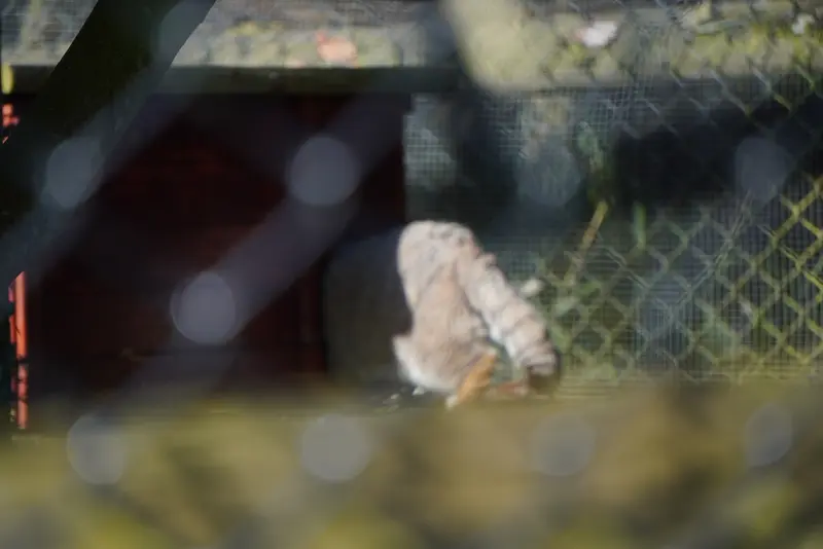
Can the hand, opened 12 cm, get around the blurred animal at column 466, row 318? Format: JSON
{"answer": false}
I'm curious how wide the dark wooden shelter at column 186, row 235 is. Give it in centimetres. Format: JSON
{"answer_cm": 58.9}
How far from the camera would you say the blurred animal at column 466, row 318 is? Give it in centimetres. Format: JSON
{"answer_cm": 226.8}
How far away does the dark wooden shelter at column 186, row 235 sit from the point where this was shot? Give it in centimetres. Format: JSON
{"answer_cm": 227.0}
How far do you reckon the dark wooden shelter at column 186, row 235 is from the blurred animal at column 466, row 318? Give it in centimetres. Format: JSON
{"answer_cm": 43.0}
